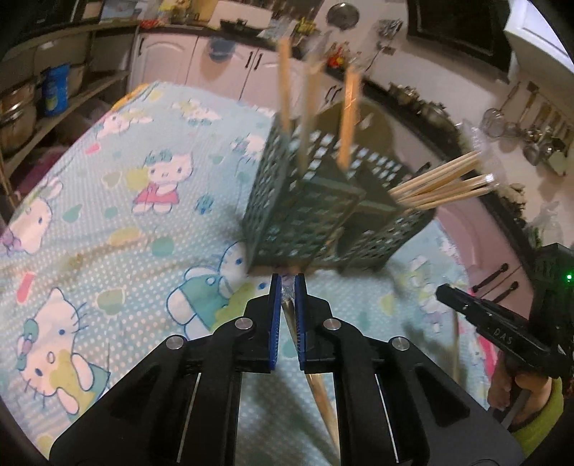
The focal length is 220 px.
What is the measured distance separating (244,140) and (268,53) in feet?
4.07

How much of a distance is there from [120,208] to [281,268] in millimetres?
176

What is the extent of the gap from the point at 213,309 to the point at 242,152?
242 millimetres

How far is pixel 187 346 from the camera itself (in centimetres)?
6.6

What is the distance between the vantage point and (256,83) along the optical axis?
1.26 metres

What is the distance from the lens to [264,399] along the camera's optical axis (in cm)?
12.5

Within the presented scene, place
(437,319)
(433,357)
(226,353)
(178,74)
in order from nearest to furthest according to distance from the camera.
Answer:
(226,353), (433,357), (437,319), (178,74)

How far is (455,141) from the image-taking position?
1.741ft

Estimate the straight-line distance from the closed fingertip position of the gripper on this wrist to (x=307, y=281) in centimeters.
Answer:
8.6

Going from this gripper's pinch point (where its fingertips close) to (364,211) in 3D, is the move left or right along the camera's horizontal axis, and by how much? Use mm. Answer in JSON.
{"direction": "right", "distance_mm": 63}

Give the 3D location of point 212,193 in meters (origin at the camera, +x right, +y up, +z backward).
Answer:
(-0.085, 0.040, -0.240)

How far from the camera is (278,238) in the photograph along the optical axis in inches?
6.99

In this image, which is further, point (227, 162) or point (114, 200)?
point (227, 162)

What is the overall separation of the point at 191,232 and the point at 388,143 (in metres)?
0.22

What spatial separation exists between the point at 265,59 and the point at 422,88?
1047 millimetres

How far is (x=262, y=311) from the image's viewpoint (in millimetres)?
88

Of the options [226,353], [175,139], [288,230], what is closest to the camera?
[226,353]

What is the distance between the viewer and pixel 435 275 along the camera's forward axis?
12.12 inches

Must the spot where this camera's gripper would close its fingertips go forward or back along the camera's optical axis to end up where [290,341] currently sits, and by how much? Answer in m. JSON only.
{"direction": "forward", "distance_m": 0.034}

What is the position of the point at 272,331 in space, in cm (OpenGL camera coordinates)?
(-0.5, -3.9, -7.8)

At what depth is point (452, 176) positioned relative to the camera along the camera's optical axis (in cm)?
17.0

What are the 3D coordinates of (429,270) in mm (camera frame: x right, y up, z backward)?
(233, -68, -302)

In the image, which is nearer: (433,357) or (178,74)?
(433,357)

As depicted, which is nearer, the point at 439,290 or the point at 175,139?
the point at 439,290

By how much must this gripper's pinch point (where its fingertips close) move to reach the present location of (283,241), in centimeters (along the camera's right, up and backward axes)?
(-0.2, 2.4, -5.4)

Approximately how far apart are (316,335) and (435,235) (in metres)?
0.47

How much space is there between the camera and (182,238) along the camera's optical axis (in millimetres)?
189
